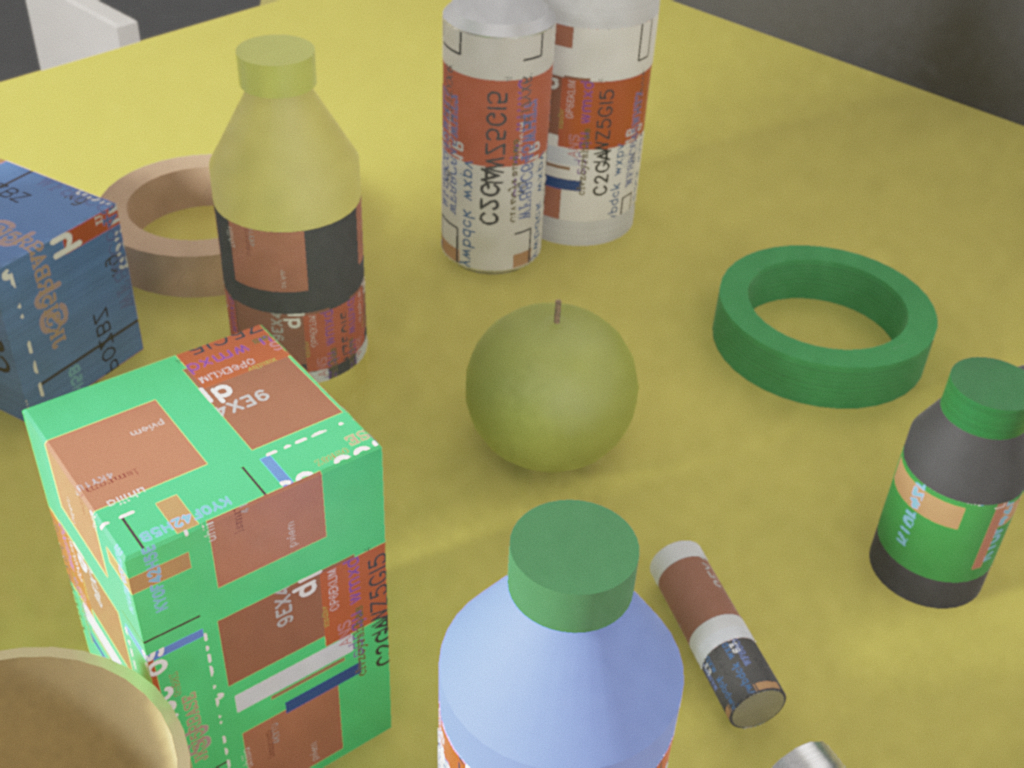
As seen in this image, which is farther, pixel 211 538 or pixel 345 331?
pixel 345 331

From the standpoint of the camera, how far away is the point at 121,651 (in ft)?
1.09

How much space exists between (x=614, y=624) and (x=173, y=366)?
0.494 ft

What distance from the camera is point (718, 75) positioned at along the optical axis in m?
0.83

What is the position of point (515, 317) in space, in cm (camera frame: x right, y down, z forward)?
(0.1, -2.7, 47.7)

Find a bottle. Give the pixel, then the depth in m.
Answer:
(292, 216), 0.461 m

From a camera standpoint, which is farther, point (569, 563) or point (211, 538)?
point (211, 538)

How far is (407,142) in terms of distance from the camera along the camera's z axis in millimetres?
727

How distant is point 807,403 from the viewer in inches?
21.28

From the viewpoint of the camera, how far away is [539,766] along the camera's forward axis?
0.899 ft

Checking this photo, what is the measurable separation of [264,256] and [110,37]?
1.35 metres

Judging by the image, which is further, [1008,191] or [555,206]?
[1008,191]

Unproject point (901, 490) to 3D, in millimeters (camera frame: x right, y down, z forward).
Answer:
(143, 39, 434)

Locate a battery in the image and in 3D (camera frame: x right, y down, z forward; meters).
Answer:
[717, 635], at (0.071, 0.087, 0.407)

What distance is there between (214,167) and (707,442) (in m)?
0.24

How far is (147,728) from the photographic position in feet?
0.99

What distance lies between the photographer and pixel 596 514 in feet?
0.92

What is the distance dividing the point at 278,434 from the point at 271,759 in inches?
4.36

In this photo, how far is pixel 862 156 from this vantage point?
0.74m
